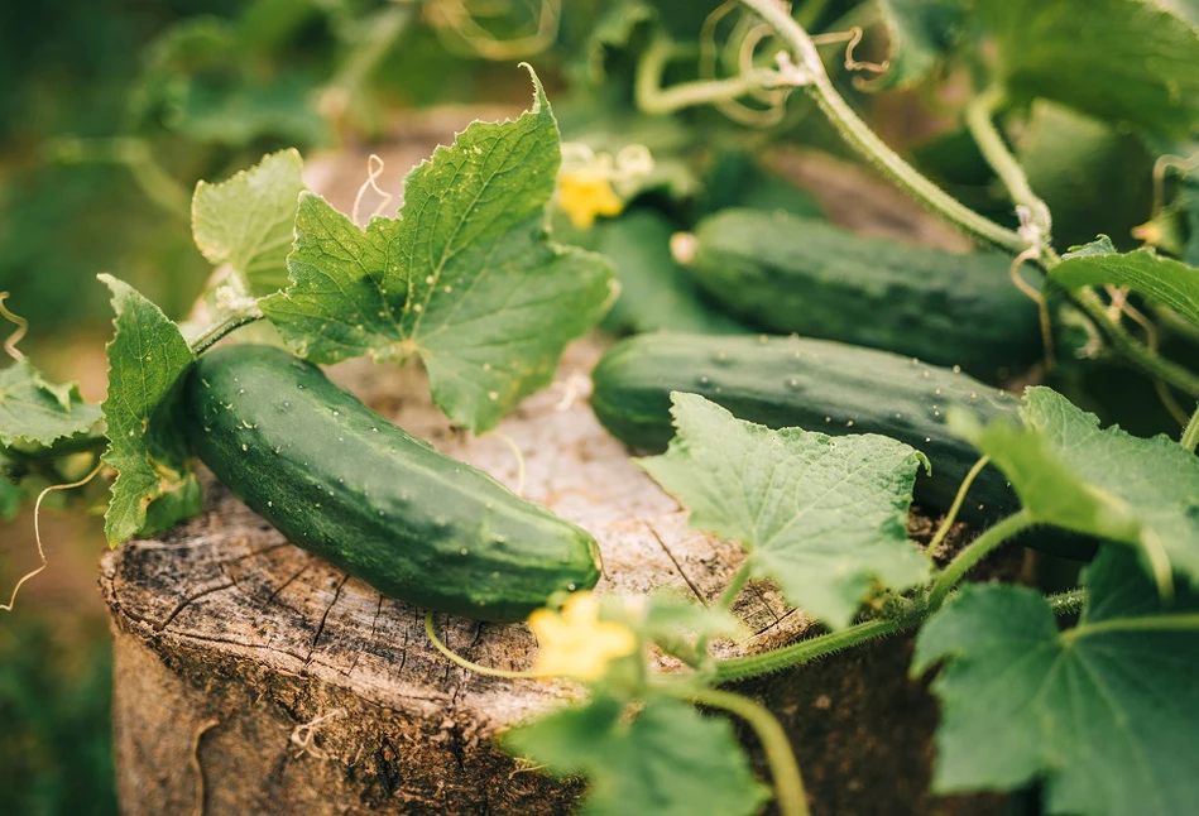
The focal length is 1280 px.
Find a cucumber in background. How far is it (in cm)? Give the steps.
Pixel: (868, 291)
Edges: (696, 248), (1040, 334)
Span in pixels = sqrt((1040 - 696)^2 + (334 - 248)^2) = 355 px
True span: about 11.6 cm
Distance from the camera = focal length * true span / span in pixels = 1280 * 11.6 / 355 = 41.8 cm
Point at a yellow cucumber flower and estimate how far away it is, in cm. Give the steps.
Pixel: (579, 639)
Edges: (533, 633), (636, 642)
Span in pixels = sqrt((636 - 533)^2 + (642 - 633)^2) = 103 px
True span: about 2.1 cm
Distance from the camera = focal length * true span / span in pixels = 1280 * 2.1 / 103 = 26.1 cm
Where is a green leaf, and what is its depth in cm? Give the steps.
Pixel: (450, 273)
Edges: (281, 331), (599, 255)
Span in pixels = sqrt((599 - 281)^2 + (331 - 255)^2) = 327 px
True span: about 9.1 cm
Distance from the camera = focal length * true span / span in pixels = 1280 * 9.1 / 327 = 35.6 cm
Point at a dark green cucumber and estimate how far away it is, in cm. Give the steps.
Pixel: (807, 402)
Edges: (599, 364), (1012, 417)
Span in pixels = sqrt((1012 - 599)^2 + (417 - 364)^2) = 416 px
True span: about 12.1 cm
Distance from the camera = focal length * true span / span in pixels = 1280 * 12.1 / 416 = 37.2 cm
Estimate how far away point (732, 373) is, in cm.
37.9
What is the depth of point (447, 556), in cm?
31.9
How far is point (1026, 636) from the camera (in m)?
0.283
